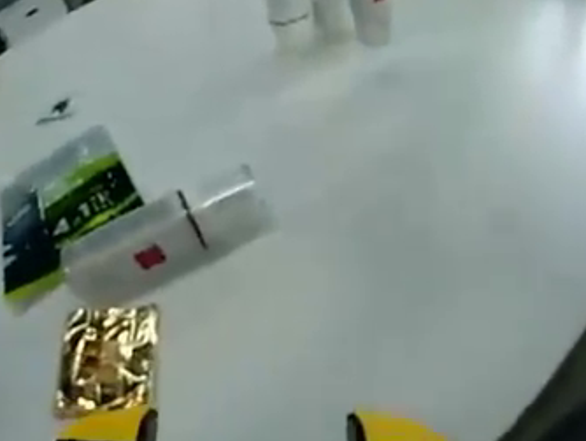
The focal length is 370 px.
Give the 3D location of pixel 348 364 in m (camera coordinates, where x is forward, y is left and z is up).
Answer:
(0.157, -0.026, -0.064)

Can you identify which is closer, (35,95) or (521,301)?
(521,301)

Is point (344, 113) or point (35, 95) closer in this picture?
point (344, 113)

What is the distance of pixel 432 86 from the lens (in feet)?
0.955

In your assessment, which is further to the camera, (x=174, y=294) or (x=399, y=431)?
(x=174, y=294)

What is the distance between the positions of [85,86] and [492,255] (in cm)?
45.1

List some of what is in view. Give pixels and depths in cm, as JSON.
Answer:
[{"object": "white table", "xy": [465, 190], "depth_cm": 21.5}, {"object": "green packet", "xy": [65, 208], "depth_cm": 23.9}, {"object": "gold packet", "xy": [107, 357], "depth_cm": 16.5}]

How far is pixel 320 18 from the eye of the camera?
350mm

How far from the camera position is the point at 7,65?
58.5 centimetres

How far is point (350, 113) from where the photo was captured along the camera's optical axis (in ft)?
0.896

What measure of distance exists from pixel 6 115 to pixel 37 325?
39.3 cm

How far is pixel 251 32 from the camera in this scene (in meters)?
0.401

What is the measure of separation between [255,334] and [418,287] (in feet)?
0.277

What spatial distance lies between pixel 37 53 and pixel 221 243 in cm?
69.3

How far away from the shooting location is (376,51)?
33.9 cm

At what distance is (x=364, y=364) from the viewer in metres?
0.156

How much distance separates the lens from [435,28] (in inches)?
14.71

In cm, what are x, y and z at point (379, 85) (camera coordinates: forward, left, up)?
(29.6, -7.5, 11.5)
